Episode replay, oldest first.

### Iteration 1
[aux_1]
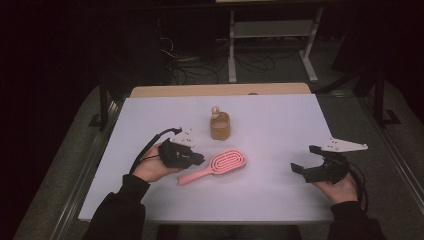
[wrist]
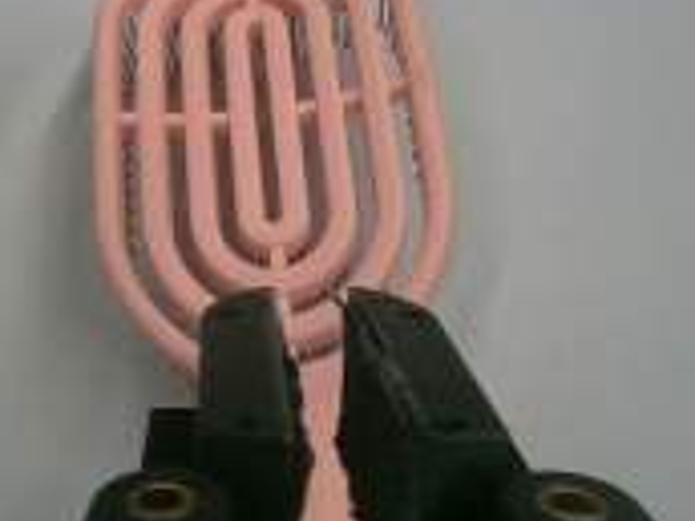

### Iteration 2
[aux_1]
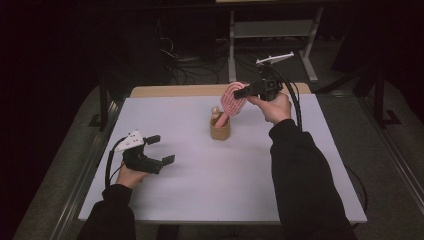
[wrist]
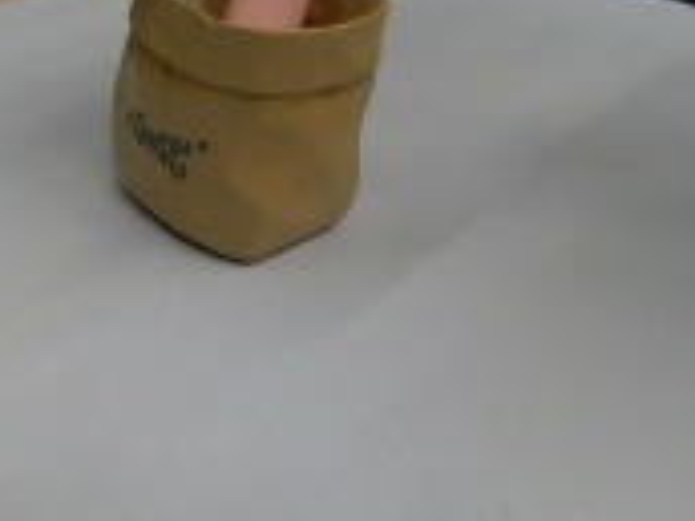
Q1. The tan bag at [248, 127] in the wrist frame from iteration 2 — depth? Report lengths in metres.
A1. 0.250 m

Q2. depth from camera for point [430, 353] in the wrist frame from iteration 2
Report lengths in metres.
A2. 0.262 m

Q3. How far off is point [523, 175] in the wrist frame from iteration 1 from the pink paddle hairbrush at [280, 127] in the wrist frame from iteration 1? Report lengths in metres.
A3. 0.072 m

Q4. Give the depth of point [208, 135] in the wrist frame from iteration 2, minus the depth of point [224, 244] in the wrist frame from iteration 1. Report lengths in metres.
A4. 0.077 m

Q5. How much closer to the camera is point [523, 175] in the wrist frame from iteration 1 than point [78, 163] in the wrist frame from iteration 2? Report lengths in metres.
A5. 0.081 m

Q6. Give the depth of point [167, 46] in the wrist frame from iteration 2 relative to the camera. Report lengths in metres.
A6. 0.250 m

